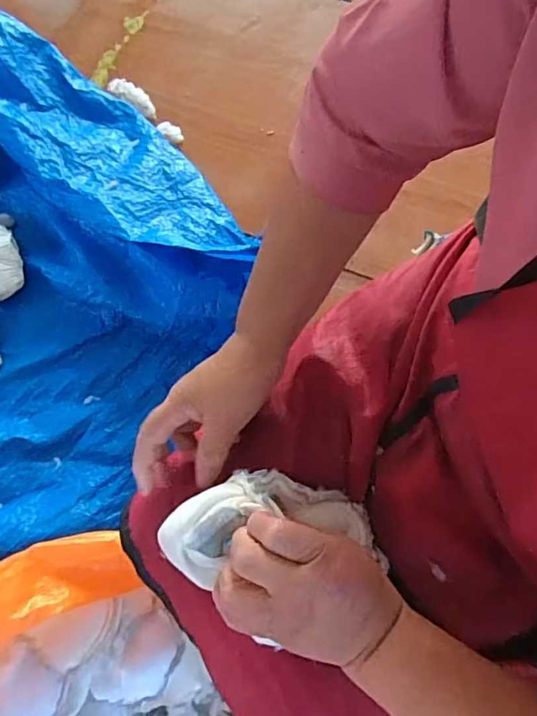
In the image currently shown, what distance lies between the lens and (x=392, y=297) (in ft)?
1.480

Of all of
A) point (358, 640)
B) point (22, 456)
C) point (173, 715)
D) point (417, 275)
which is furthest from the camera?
point (22, 456)

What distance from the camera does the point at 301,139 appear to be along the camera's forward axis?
1.196ft

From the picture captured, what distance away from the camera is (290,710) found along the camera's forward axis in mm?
433

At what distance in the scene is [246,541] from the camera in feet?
1.141

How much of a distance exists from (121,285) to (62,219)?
164mm

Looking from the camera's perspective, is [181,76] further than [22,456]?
Yes

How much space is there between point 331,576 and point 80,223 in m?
0.733

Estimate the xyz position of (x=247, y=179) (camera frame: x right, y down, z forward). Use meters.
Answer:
(-0.040, -0.344, 0.993)

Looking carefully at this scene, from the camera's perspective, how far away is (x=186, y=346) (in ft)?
2.859

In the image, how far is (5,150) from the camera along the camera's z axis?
3.094 ft

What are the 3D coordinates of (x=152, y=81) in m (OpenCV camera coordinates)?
(-0.232, -0.556, 1.036)

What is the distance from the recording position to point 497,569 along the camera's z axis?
1.268 ft

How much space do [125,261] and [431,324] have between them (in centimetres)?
58.1

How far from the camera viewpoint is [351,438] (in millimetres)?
422

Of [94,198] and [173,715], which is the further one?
[94,198]

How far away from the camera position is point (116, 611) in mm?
615

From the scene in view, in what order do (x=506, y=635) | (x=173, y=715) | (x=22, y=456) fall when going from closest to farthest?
(x=506, y=635) → (x=173, y=715) → (x=22, y=456)

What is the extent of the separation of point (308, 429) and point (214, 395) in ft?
0.279

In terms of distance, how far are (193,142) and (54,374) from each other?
0.509 m

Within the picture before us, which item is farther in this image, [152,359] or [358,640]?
[152,359]

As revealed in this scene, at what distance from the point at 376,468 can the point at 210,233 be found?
587 mm

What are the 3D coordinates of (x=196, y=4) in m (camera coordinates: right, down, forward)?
(-0.152, -0.750, 1.087)
